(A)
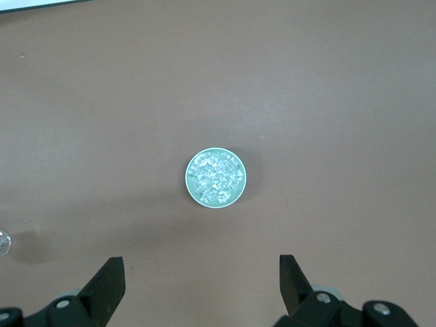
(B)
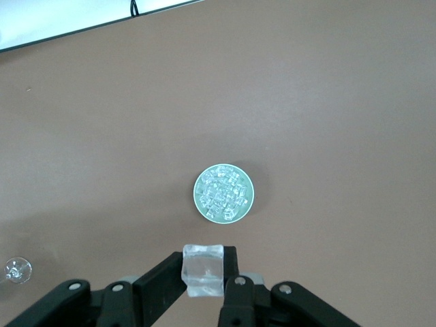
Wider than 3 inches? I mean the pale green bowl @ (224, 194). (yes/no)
Yes.
